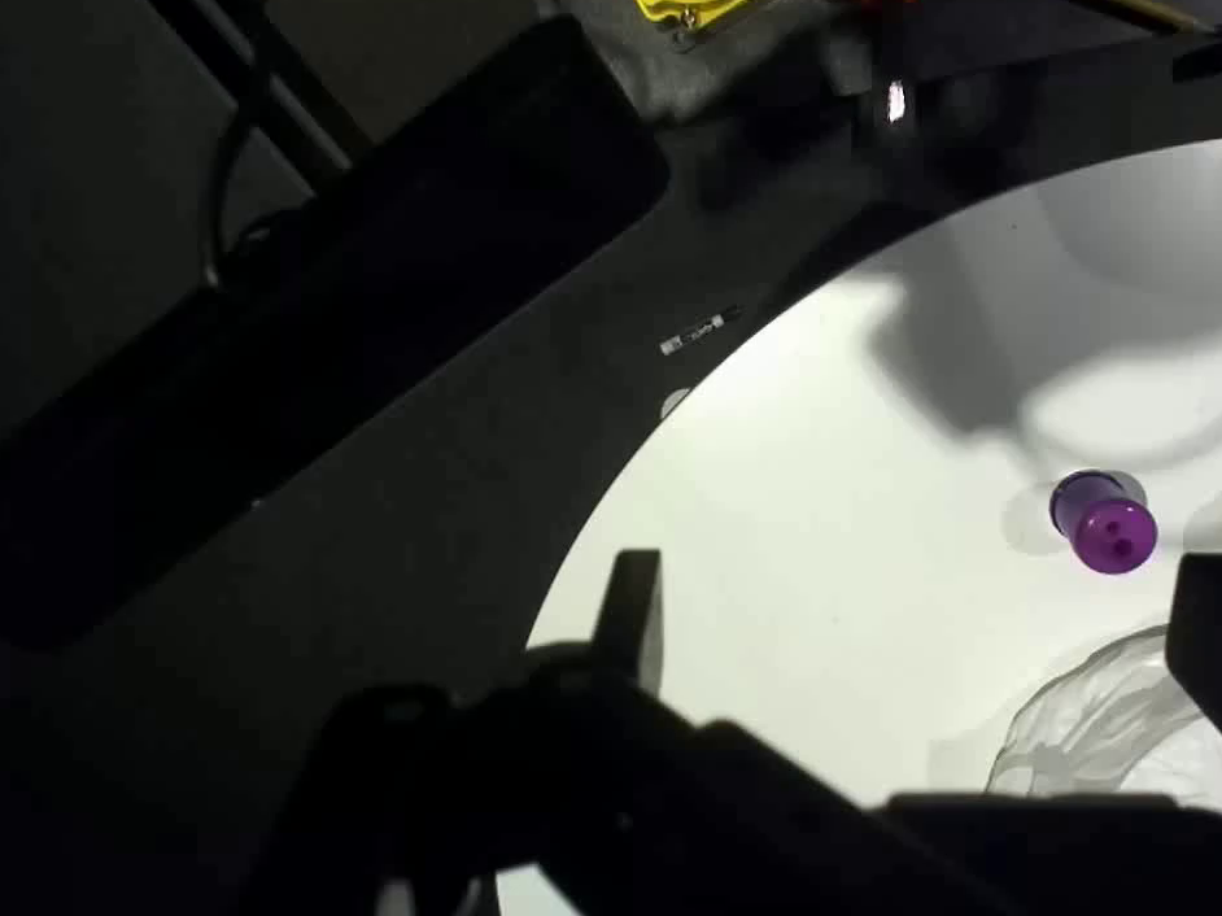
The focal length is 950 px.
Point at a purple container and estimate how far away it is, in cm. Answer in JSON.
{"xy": [1108, 524], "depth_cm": 51.2}
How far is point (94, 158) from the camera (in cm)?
140.4
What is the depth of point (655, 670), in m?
0.15
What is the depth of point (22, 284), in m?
1.47
